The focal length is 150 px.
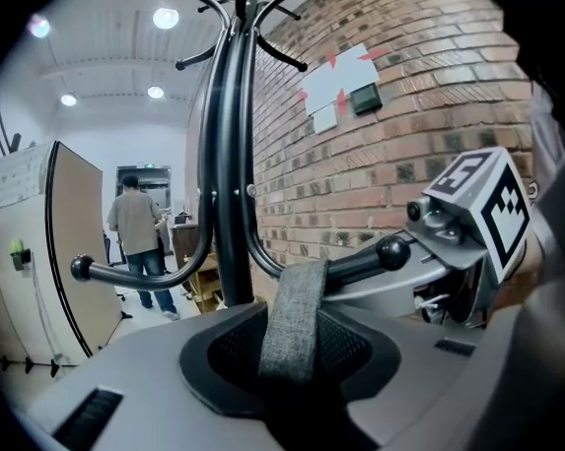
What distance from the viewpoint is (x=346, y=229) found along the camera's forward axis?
0.45 meters

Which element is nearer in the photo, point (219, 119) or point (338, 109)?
point (219, 119)

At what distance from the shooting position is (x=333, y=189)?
1.535 feet

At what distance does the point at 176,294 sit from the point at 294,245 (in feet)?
7.68

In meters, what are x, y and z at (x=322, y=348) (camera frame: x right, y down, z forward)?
(0.025, 0.078, 0.075)

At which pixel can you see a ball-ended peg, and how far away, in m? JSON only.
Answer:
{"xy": [392, 253], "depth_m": 0.070}

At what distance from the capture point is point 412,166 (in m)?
0.28

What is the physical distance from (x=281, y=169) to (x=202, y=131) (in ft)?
1.86

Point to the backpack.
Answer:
[170, 396]

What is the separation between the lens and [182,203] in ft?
12.85

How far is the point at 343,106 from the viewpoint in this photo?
0.39 metres

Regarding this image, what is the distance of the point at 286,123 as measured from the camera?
60.3cm

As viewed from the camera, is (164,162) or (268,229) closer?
(268,229)

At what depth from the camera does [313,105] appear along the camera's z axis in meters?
0.48

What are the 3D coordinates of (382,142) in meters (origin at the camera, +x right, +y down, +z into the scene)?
(0.267, -0.231, 0.328)

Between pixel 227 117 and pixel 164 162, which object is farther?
pixel 164 162

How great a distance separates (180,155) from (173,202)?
1416 mm

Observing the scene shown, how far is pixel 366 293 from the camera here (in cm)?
8.6

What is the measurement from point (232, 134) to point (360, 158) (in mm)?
393
